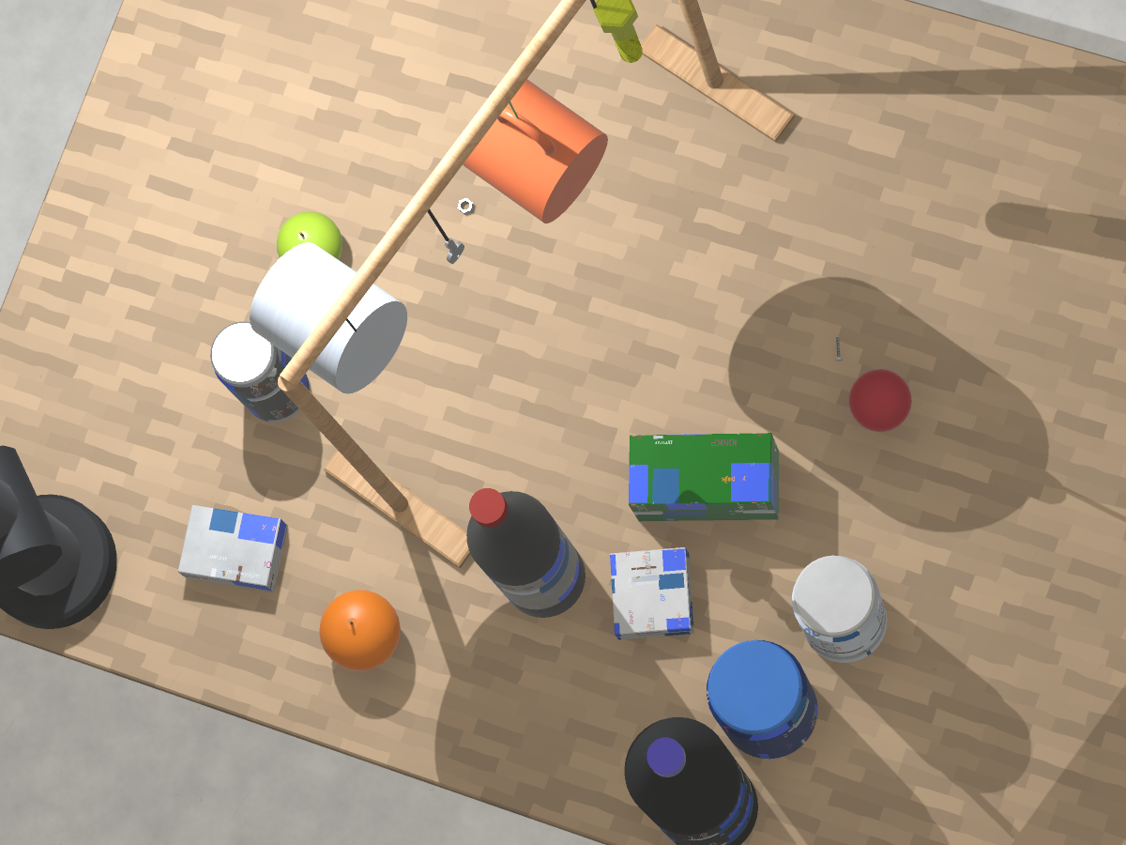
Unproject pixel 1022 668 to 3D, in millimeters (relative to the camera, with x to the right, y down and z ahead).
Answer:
(406, 217, 3134)

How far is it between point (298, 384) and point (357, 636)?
41.5cm

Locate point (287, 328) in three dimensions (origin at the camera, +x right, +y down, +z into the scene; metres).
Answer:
(-0.226, -0.077, 2.901)

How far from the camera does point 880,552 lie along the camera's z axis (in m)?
3.178

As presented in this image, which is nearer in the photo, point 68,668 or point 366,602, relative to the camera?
point 366,602

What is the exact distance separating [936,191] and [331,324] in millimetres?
700

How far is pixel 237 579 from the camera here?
323.2 cm

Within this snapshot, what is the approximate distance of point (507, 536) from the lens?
298.3 centimetres

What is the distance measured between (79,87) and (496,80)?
100.0 cm

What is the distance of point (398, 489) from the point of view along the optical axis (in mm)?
3248

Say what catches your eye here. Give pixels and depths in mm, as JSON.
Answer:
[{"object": "ball", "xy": [880, 400], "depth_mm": 3153}, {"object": "jar", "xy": [252, 371], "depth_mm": 3162}]

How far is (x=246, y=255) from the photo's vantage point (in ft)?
10.951

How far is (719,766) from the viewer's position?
290.5 cm

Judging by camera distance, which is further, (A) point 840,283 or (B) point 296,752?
(B) point 296,752

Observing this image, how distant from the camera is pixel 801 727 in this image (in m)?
3.078

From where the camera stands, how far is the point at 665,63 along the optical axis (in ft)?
10.849

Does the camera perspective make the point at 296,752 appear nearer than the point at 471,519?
No

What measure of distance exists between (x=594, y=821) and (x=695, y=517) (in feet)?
0.942
